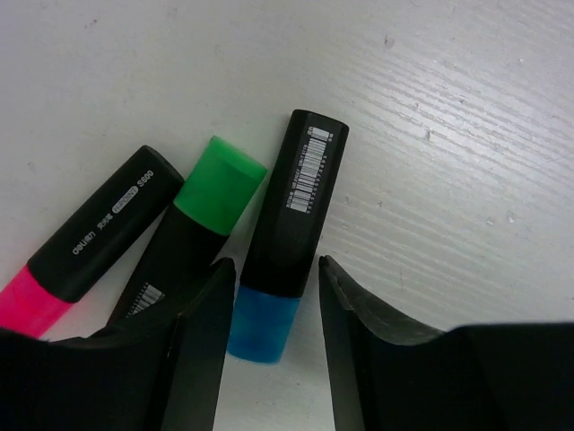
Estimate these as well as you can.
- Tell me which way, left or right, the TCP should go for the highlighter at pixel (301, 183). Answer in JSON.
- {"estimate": "right"}
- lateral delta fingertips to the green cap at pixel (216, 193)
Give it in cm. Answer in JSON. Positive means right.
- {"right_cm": -2.3}
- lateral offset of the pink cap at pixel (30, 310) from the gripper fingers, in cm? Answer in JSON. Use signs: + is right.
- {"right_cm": -10.4}
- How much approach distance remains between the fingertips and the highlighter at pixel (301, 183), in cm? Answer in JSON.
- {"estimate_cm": 1.9}
